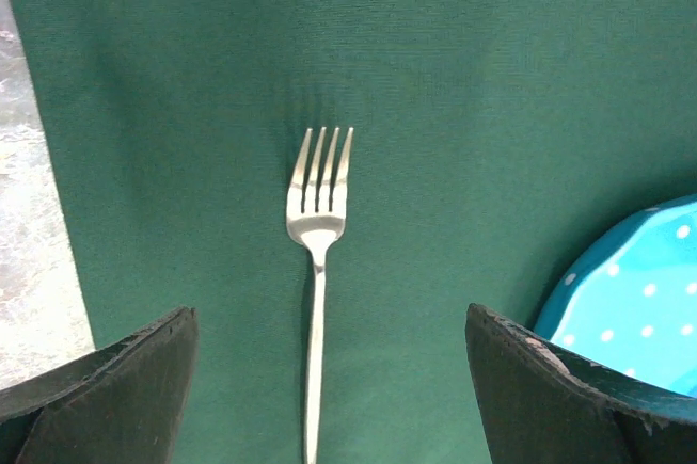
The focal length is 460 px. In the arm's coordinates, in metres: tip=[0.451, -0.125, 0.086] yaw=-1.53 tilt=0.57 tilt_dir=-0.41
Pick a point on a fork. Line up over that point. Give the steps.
Fork: at (314, 212)
Where the gripper would land: (290, 243)
Error right in the image ≈ 0.012 m
Error up in the image ≈ 0.015 m
Image right, in the arm's axes = (cos(yaw), sin(yaw)) = (cos(-1.53), sin(-1.53)) = (0.041, -0.999)
Image up, in the arm's axes = (-sin(yaw), cos(yaw)) = (0.999, 0.041)
Move = error right × image right + error up × image up = 0.012 × (0.041, -0.999) + 0.015 × (0.999, 0.041) = (0.015, -0.011) m
Goal = tip + move = (0.451, -0.125) + (0.015, -0.011) = (0.466, -0.136) m
Distance to move = √(0.015² + (-0.011)²) = 0.019 m
Lined up before moving (within 0.02 m)? 0.019 < 0.02, so yes
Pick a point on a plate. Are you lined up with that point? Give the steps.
Plate: at (663, 306)
Where the gripper would land: (290, 243)
Error right in the image ≈ 0.235 m
Error up in the image ≈ -0.065 m
Image right, in the arm's axes = (cos(yaw), sin(yaw)) = (cos(-1.53), sin(-1.53)) = (0.041, -0.999)
Image up, in the arm's axes = (-sin(yaw), cos(yaw)) = (0.999, 0.041)
Move = error right × image right + error up × image up = 0.235 × (0.041, -0.999) + (-0.065) × (0.999, 0.041) = (-0.055, -0.237) m
Goal = tip + move = (0.451, -0.125) + (-0.055, -0.237) = (0.396, -0.362) m
Distance to move = √((-0.055)² + (-0.237)²) = 0.243 m
Lined up (within 0.02 m)? 0.243 ≥ 0.02, so no
